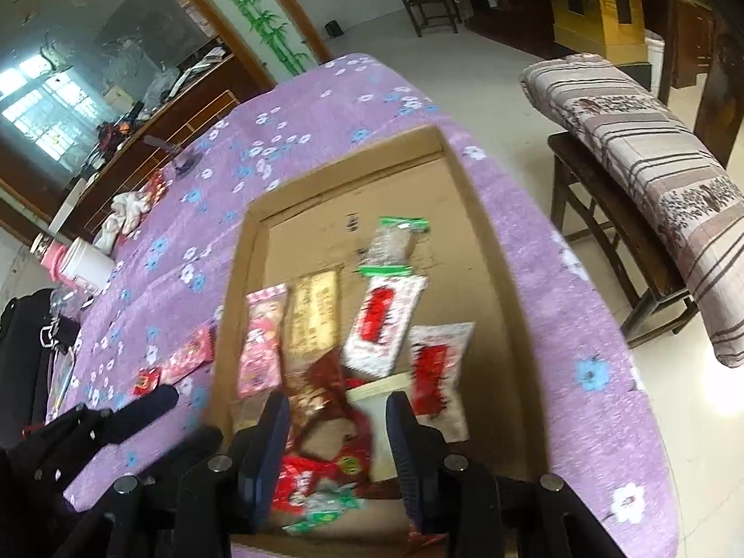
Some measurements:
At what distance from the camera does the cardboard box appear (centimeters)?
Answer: 30.2 centimetres.
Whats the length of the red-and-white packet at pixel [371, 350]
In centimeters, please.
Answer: 6.8 centimetres.
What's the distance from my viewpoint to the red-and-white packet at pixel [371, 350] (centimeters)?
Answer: 20.4 centimetres.
